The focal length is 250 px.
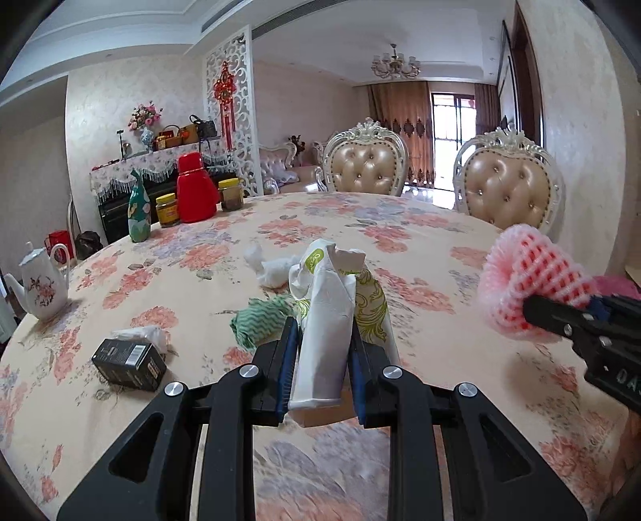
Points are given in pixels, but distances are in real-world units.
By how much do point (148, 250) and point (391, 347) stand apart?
26.97 inches

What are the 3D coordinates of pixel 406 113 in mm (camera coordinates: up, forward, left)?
(3366, 4531, -1846)

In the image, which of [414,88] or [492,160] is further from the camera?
[414,88]

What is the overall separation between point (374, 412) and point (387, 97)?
240.86 inches

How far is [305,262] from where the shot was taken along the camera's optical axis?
119mm

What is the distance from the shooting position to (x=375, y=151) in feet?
4.136

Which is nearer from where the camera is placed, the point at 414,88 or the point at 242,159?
the point at 242,159

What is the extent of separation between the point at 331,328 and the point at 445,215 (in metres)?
0.676

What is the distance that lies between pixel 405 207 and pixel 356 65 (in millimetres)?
4582

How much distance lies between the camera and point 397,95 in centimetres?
441.0

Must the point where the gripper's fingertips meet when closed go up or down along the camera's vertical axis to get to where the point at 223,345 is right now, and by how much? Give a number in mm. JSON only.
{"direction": "down", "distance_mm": 57}

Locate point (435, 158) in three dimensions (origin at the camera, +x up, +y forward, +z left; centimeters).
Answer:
(231.0, 461.3, -244.4)

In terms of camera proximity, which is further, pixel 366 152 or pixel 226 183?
pixel 366 152

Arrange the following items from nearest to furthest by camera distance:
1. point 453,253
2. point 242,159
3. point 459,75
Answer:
point 453,253
point 242,159
point 459,75

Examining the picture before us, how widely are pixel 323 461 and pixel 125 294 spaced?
445 mm

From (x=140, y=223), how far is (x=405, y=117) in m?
5.614

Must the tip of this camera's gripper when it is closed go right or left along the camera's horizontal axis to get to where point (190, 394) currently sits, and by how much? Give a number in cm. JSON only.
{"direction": "left", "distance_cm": 4.4}

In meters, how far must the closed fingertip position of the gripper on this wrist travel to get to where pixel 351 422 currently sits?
0.100

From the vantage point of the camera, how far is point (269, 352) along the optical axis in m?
0.089

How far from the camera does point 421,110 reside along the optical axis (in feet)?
14.044

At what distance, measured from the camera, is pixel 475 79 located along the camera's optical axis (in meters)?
2.913

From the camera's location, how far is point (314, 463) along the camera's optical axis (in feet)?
0.445

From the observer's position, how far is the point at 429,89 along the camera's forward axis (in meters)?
3.946

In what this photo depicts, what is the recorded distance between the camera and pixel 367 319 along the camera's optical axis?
4.81 inches

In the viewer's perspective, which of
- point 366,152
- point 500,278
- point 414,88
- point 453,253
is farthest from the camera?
point 414,88

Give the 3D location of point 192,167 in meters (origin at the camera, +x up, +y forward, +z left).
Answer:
(0.329, 0.703, 0.440)

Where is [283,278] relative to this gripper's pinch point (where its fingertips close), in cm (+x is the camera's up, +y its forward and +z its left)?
(1.6, 21.6, 5.5)
